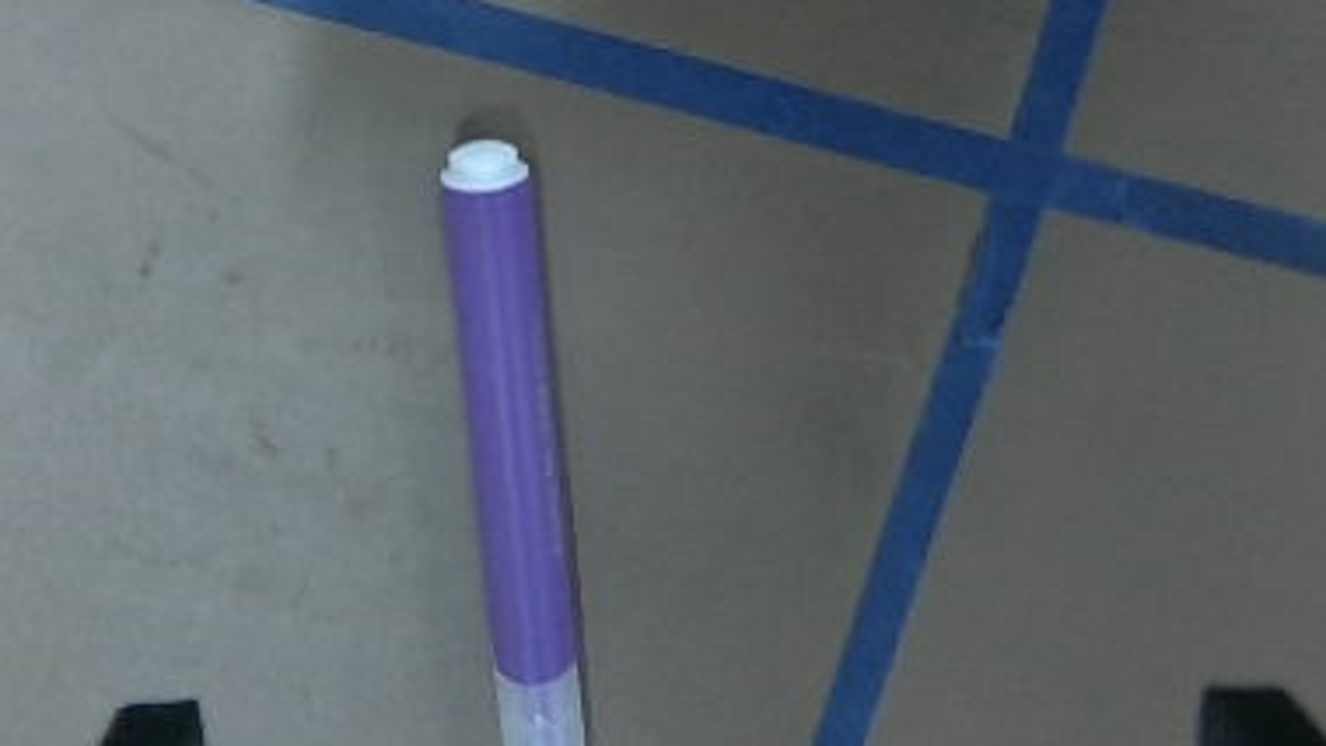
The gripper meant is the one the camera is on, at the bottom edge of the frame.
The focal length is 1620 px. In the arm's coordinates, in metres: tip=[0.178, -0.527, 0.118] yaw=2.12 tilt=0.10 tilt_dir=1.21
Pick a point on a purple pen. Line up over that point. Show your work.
Purple pen: at (491, 208)
Spot straight below the gripper: (591, 319)
Offset right in the image ≈ -0.017 m
Offset up in the image ≈ 0.023 m
Image right, in the arm's axes = (cos(yaw), sin(yaw)) = (cos(2.12), sin(2.12)) = (-0.522, 0.853)
Image up, in the arm's axes = (-sin(yaw), cos(yaw)) = (-0.853, -0.522)
Move = offset right × image right + offset up × image up = -0.017 × (-0.522, 0.853) + 0.023 × (-0.853, -0.522) = (-0.011, -0.027) m
Target = tip + move = (0.178, -0.527) + (-0.011, -0.027) = (0.167, -0.554) m
Length of the move = √((-0.011)² + (-0.027)²) = 0.029 m
Lined up already (within 0.02 m)? 0.029 ≥ 0.02, so no
